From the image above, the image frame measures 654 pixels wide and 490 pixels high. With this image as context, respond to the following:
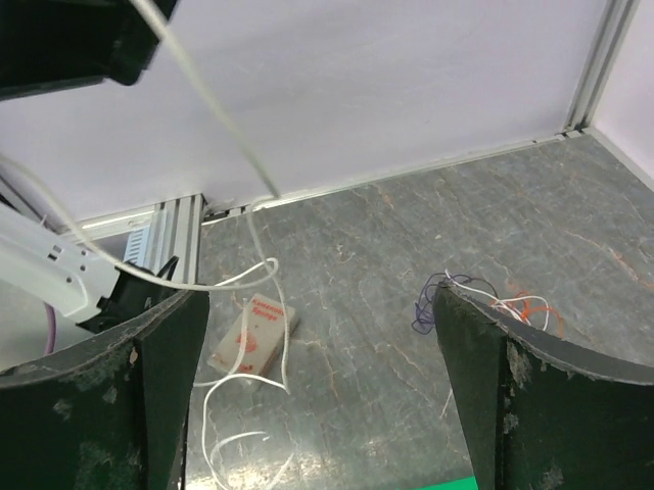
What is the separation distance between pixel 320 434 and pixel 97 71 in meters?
0.42

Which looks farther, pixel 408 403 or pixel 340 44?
pixel 340 44

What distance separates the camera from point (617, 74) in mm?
649

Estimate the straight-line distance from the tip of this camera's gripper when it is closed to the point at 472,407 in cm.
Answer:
6.4

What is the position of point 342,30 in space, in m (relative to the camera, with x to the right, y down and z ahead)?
(0.026, -0.313, 0.576)

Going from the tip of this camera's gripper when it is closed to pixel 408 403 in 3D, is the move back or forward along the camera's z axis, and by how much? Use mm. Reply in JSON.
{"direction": "forward", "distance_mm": 302}

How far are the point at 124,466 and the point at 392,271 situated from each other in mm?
507

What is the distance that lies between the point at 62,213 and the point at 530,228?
78.8cm

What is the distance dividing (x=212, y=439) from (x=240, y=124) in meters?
0.47

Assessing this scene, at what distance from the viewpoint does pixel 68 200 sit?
0.72m

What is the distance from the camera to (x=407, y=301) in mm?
536

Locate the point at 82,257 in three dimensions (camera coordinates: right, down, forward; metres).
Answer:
(-0.251, 0.013, 0.410)

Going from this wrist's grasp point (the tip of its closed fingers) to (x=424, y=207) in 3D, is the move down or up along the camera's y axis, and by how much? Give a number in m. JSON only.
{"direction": "up", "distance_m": 0.079}

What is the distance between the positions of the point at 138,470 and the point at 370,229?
0.56 meters

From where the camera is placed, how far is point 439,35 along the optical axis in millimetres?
602

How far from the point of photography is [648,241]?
0.54m

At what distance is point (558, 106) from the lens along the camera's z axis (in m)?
0.73

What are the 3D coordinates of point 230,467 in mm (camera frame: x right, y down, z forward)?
(-105, 245, 438)

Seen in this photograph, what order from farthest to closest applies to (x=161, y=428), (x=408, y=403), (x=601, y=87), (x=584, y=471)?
(x=601, y=87) → (x=408, y=403) → (x=161, y=428) → (x=584, y=471)

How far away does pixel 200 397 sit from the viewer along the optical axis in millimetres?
495

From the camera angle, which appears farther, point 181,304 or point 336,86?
point 336,86

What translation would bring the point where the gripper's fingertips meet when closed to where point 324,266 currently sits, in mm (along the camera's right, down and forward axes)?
(1, 14, 449)

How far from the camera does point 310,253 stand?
61.9 centimetres

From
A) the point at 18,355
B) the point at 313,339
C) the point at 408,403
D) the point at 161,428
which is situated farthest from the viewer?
the point at 18,355

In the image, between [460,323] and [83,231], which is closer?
[460,323]

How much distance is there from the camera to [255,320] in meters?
0.52

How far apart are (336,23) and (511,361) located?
0.59 metres
